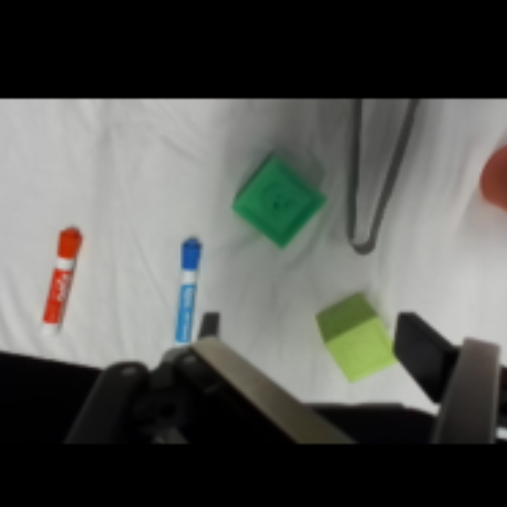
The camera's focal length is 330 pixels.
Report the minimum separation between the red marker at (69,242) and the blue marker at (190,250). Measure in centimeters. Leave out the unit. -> 10.1
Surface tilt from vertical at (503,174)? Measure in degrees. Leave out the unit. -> 0
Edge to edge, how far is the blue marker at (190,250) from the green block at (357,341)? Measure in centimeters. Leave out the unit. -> 13.0
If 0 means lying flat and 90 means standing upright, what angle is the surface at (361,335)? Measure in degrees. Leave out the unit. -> 3
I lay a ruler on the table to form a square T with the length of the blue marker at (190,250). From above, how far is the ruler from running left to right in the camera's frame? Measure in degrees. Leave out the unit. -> 12
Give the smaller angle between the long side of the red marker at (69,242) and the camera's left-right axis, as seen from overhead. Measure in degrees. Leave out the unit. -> 68
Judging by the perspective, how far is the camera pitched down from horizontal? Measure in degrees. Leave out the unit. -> 73
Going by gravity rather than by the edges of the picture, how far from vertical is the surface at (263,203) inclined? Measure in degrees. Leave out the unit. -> 82
